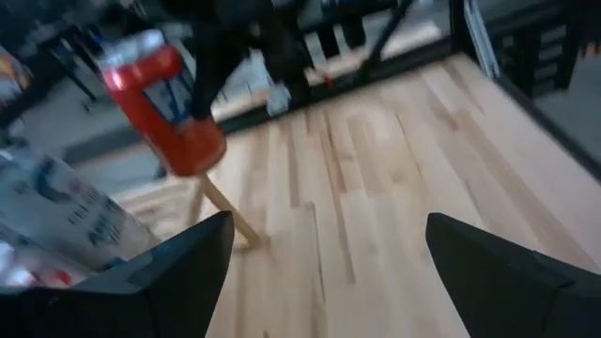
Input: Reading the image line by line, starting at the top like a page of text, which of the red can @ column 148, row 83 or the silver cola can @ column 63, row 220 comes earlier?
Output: the red can
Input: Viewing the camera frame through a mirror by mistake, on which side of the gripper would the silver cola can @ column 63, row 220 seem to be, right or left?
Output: right
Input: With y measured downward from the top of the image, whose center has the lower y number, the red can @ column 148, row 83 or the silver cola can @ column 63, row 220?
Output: the red can
